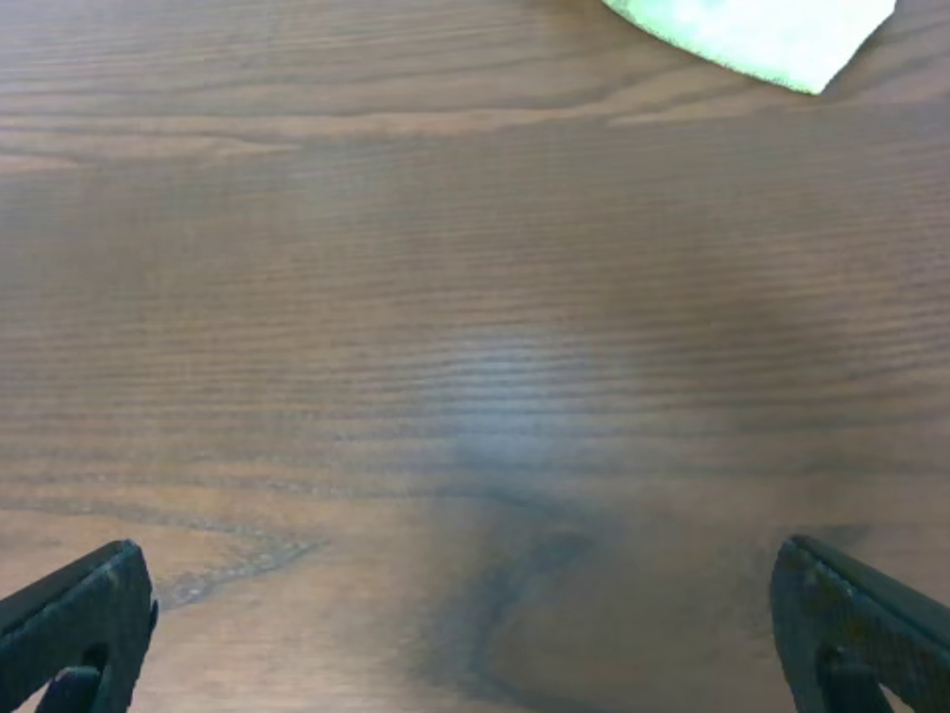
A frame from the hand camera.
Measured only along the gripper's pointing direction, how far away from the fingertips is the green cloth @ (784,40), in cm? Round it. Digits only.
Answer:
25
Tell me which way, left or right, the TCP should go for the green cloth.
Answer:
right
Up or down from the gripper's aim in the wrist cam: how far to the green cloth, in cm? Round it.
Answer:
8 up
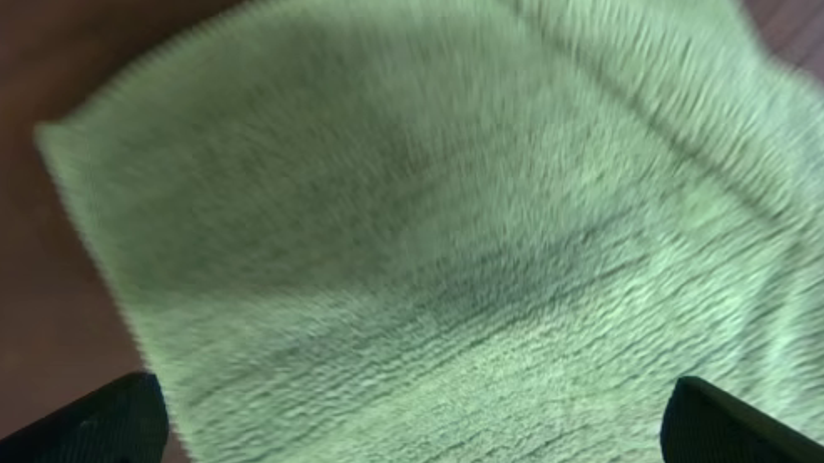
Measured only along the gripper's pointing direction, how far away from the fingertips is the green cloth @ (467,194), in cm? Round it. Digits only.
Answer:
9
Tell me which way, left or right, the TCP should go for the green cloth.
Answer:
right
